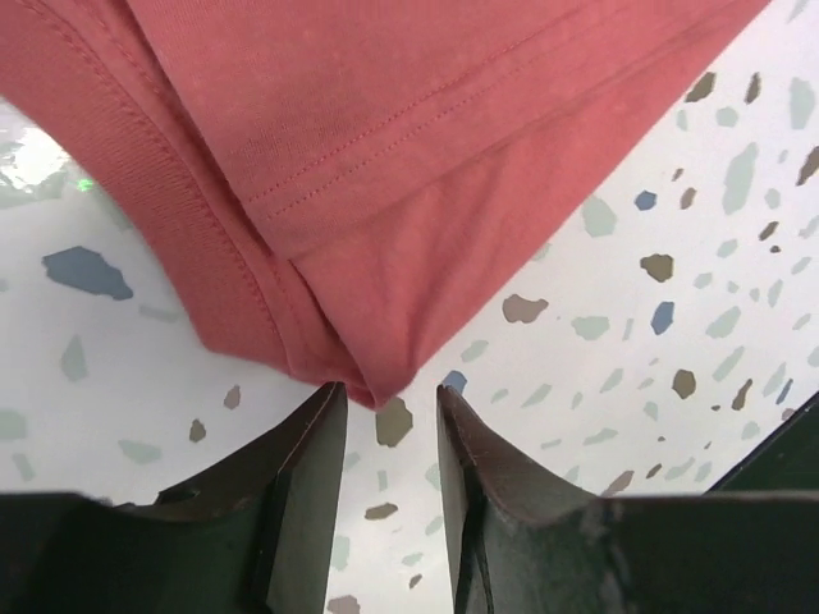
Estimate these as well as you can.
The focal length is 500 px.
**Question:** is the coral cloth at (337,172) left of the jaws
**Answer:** Yes.

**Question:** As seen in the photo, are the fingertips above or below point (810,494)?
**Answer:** Above.

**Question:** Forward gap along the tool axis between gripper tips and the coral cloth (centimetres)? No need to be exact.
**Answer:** 4

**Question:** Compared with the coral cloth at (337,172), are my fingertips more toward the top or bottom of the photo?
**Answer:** Bottom.

